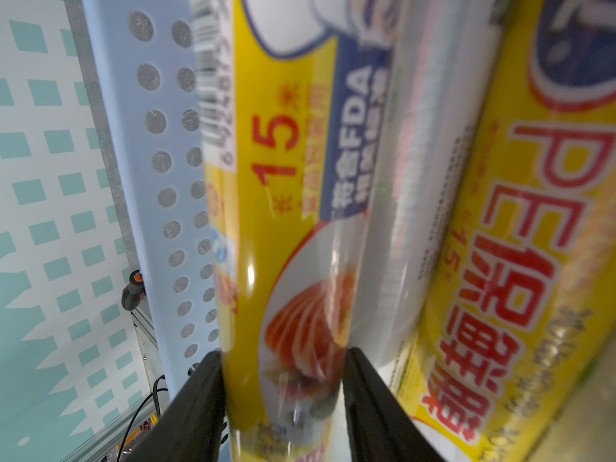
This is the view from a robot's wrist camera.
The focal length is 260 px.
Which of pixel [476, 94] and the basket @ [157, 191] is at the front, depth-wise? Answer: Pixel [476, 94].
